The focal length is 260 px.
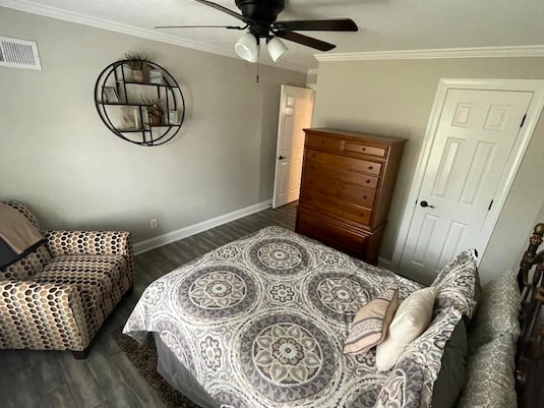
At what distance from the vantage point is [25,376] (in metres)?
1.75

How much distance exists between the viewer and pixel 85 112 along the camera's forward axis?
2.44 m

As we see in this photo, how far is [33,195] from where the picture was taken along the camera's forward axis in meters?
2.36

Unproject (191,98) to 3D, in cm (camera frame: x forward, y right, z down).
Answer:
(309, -94, -125)

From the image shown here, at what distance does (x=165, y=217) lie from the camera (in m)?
3.34

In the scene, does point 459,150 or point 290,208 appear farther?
point 290,208

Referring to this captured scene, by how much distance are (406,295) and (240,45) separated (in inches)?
73.8

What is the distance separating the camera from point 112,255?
7.59 feet

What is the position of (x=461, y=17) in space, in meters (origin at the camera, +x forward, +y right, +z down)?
(1.50, 1.14, -1.12)

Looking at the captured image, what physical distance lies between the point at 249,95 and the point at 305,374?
3.43 m

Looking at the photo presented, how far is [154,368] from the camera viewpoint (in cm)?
185

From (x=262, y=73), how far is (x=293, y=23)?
2.48 m

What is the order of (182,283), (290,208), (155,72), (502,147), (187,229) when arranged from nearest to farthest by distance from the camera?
(182,283), (502,147), (155,72), (187,229), (290,208)

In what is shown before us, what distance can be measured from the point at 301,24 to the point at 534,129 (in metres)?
2.11

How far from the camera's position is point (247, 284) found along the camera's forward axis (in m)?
1.77

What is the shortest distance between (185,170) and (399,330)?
2.93 m

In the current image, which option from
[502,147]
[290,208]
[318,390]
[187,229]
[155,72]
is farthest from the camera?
[290,208]

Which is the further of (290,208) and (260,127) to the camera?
(290,208)

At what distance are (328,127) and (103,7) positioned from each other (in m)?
2.36

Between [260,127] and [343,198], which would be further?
[260,127]

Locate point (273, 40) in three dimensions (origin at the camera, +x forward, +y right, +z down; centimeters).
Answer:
(150, 1, -96)

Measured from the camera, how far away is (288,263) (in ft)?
6.74

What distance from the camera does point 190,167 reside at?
3.38m
